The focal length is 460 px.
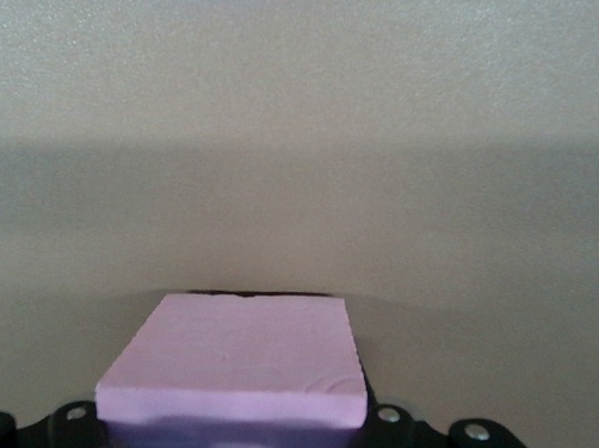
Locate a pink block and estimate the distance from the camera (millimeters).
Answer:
[232,356], 118 millimeters

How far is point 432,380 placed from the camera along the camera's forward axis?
0.17m

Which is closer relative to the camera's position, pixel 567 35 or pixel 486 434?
pixel 486 434

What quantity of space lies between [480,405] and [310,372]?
9.7 cm

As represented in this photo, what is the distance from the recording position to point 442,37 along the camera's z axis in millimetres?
142

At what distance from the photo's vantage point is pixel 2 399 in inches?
7.09

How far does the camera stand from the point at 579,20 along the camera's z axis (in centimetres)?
14.1

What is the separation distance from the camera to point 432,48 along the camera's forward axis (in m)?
0.14

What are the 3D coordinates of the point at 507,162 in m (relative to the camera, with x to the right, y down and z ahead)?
(0.068, -0.020, 0.153)

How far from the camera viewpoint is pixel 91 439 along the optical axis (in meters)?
0.10

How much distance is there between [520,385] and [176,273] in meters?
0.13

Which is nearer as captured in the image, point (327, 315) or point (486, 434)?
point (486, 434)

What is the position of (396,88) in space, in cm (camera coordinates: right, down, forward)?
(3.1, -4.3, 14.7)

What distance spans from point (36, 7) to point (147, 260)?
0.09 m

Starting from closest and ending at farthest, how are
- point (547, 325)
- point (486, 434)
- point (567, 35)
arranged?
1. point (486, 434)
2. point (567, 35)
3. point (547, 325)

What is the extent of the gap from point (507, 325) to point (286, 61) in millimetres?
120

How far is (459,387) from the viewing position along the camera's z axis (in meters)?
0.17

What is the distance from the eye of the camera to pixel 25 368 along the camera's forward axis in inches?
6.94
